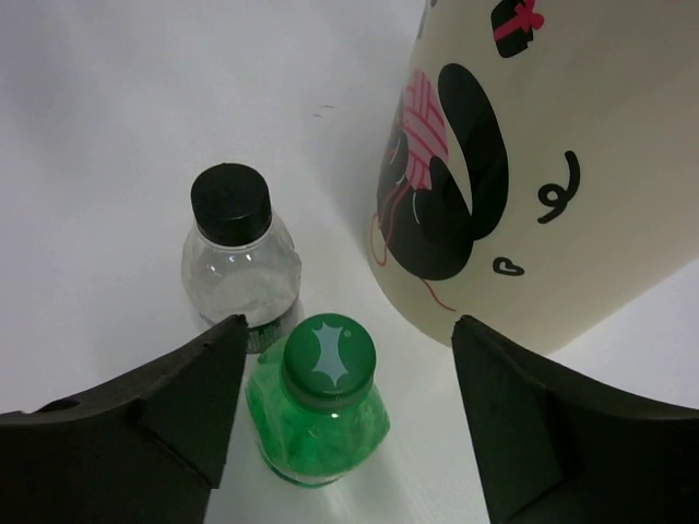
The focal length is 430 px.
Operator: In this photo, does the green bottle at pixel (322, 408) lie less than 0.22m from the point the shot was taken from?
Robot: yes
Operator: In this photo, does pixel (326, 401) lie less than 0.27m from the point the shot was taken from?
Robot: yes
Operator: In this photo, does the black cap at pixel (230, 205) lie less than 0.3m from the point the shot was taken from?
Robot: yes
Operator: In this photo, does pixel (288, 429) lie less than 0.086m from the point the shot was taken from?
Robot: no
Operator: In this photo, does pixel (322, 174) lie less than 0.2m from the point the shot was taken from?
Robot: no
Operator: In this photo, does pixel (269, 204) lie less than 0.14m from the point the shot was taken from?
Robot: no
